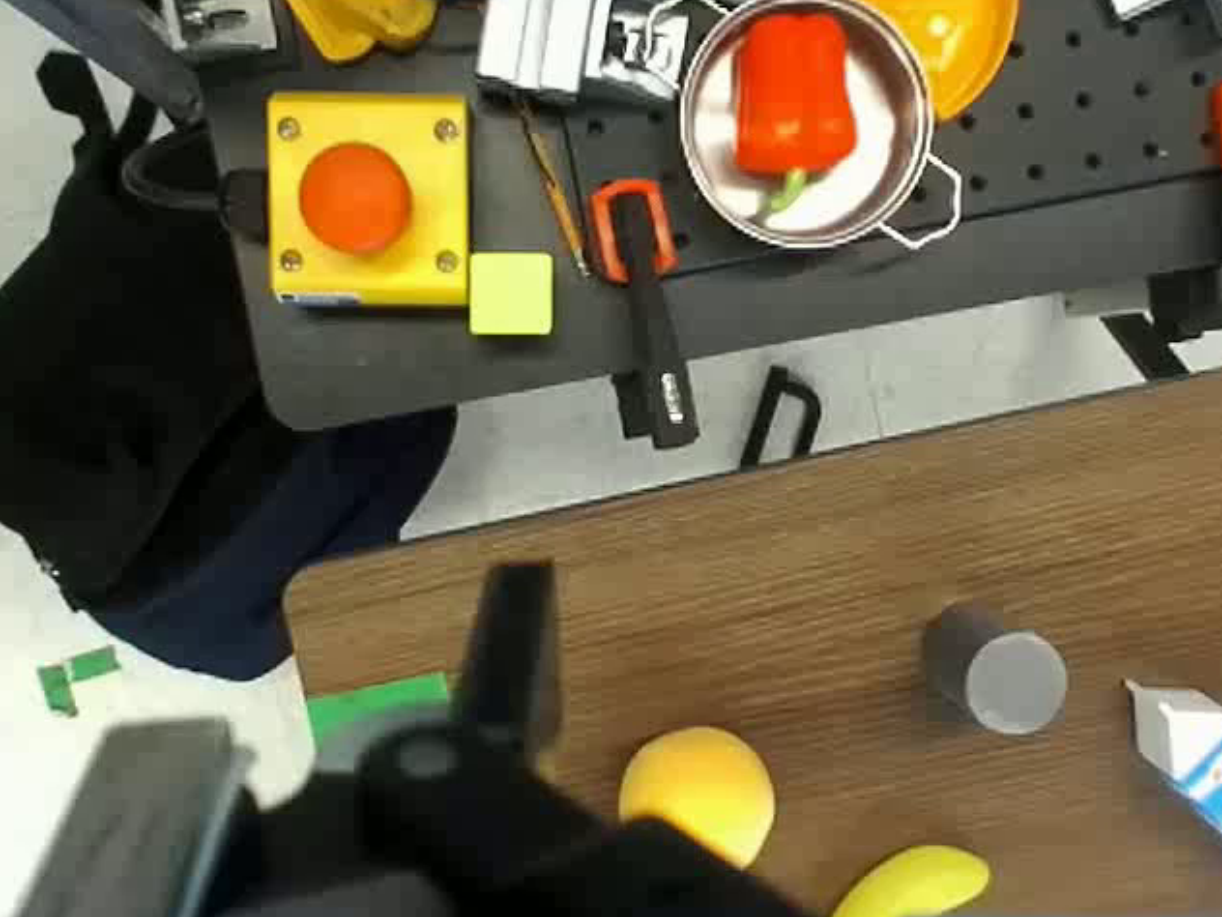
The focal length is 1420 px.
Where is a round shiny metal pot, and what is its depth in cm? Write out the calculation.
Location: (894, 140)
Edge pixels: (687, 161), (925, 76)
Span in pixels = sqrt((925 - 687)**2 + (161 - 76)**2) = 253 px
Real span ~ 10.1 cm
Distance from the camera = focal length * real span / span in pixels = 1420 * 10.1 / 253 = 56.7 cm
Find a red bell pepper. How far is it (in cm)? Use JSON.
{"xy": [793, 95], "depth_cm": 55.4}
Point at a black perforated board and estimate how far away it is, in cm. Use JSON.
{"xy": [1097, 117], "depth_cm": 61.0}
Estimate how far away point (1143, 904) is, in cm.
66.9
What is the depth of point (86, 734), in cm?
133.1
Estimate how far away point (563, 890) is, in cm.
9.1
